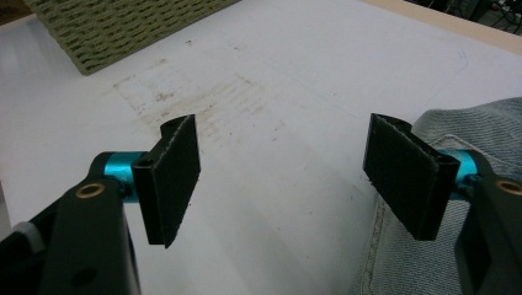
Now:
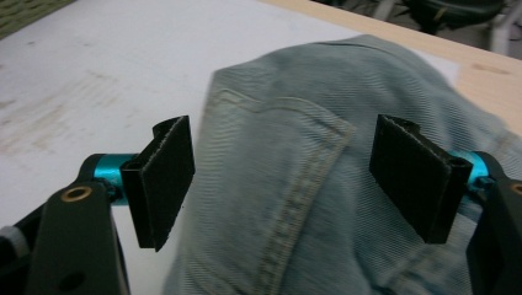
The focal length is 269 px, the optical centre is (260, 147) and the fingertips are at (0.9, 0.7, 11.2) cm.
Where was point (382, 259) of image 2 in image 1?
out of view
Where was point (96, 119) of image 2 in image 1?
[243, 126]
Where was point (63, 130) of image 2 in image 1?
[213, 132]
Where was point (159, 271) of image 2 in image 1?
out of view
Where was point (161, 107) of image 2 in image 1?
[309, 125]
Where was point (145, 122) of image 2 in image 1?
[292, 138]
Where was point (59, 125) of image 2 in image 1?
[210, 126]
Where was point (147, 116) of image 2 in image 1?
[294, 132]
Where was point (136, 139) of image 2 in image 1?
[282, 154]
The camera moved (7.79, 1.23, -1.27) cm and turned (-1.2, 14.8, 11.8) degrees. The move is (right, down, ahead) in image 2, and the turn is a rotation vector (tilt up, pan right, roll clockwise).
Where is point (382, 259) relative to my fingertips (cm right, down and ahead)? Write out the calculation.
Match in image 1: out of view, so can't triangulate
Depth ≈ 10.5 cm
Right of the camera = (x - centre x) · depth / focal length = (382 - 260) · 10.5 / 269 = 4.8 cm
Down from the camera = (y - centre y) · depth / focal length = (259 - 147) · 10.5 / 269 = 4.4 cm
Offset = (right, down, depth) - fingertips = (4.8, 4.4, 10.5) - (0.9, 0.7, 11.2) = (3.9, 3.7, -0.7) cm
Between the fingers? no
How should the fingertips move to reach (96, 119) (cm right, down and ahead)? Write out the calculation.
Match in image 1: (243, 126)
Lens distortion: small
With the camera's turn undone = (243, 126) rotated by (1.2, -14.8, -11.8) degrees = (166, 131)
Parallax in x = 166 - 96 = 70 px
Pixels from centre = 166 - 260 = -94 px
Depth = (focal length · move right - pixels from centre · move ahead) / parallax = (269 · 7.79 - (-94) · (-1.27)) / 70 = (2095.51 - 119.38) / 70 = 1976.13 / 70 = 28.2 cm
Right of the camera ≈ -17.3 cm
Down from the camera ≈ -2.9 cm
Offset = (right, down, depth) - fingertips = (-17.3, -2.9, 28.2) - (0.9, 0.7, 11.2) = (-18.2, -3.6, 17.0) cm
Between the fingers? no
